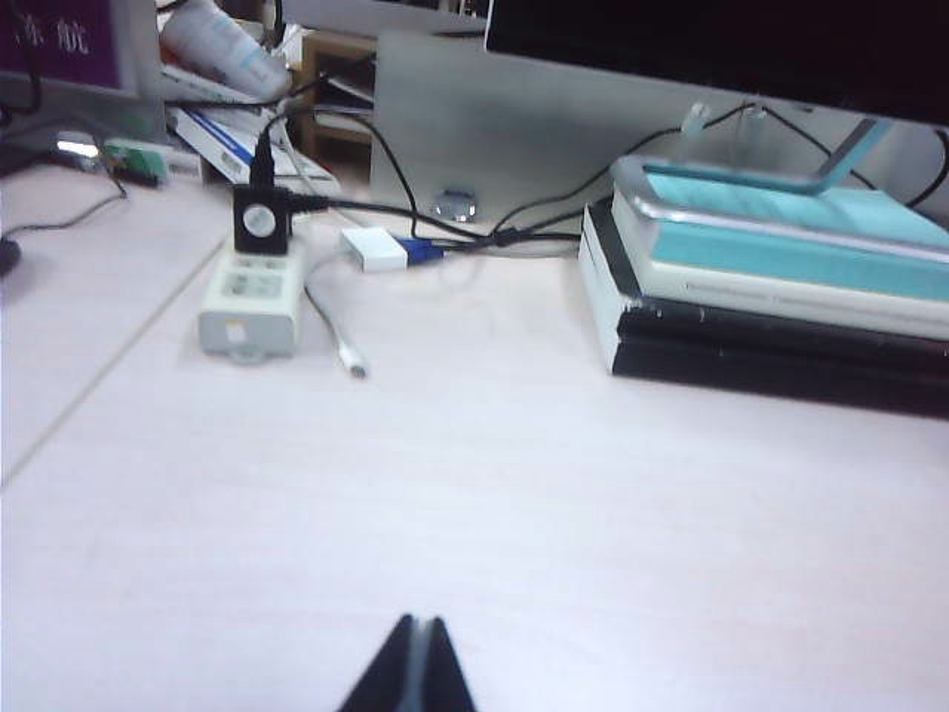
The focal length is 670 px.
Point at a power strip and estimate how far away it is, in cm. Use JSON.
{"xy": [248, 322], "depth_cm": 41.1}
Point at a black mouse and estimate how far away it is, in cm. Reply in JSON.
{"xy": [8, 248], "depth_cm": 47.6}
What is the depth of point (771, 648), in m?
0.30
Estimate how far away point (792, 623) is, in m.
0.31
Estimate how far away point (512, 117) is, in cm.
66.0
